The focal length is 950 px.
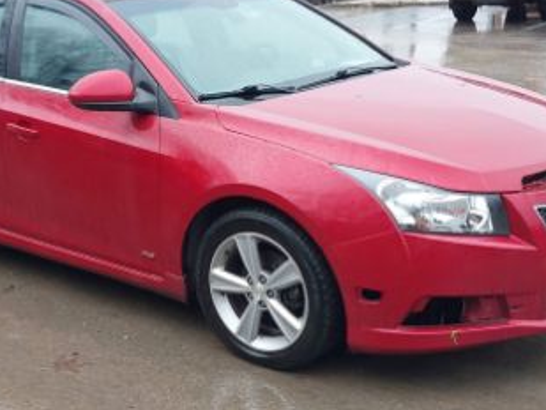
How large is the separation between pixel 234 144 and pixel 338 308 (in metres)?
0.81

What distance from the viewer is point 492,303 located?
3.76m

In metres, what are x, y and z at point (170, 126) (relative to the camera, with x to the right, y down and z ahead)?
(-0.46, -0.35, 4.21)

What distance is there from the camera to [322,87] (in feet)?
15.0

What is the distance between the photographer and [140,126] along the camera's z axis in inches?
169

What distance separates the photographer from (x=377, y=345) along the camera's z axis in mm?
3804

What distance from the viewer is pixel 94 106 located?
13.9ft

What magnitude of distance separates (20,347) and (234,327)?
107 centimetres

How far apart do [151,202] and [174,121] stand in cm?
38

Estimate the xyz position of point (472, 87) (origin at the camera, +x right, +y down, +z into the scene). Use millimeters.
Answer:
(976, -576, 4809)

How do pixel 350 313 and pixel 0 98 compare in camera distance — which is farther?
pixel 0 98

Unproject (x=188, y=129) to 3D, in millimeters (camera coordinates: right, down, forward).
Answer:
(-373, -329, 4154)

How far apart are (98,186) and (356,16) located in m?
20.2

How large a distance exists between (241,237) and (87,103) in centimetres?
93

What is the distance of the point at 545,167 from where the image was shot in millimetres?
3897

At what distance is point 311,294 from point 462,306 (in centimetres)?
59

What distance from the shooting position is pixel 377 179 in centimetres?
372

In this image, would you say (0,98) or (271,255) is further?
(0,98)

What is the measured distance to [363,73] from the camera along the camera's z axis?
16.1ft

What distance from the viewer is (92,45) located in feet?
15.1
